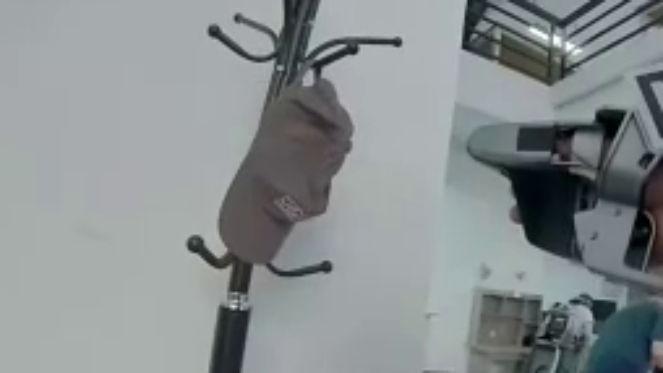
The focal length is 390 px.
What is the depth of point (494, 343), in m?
4.019
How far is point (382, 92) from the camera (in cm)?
100.6
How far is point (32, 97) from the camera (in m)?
0.678
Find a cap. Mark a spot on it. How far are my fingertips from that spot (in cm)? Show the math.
Where the fingertips would meet: pixel (420, 356), depth ≈ 11.0 cm
Cap: pixel (301, 142), depth ≈ 51.4 cm
Forward = object depth - fingertip depth = 51.4 - 11.0 = 40.4 cm
Right of the fingertips ≈ -13.1 cm
Down from the fingertips ≈ -9.8 cm
Straight-line distance = sqrt(forward^2 + right^2 + down^2) = sqrt(40.4^2 + (-13.1)^2 + (-9.8)^2) = 43.6 cm
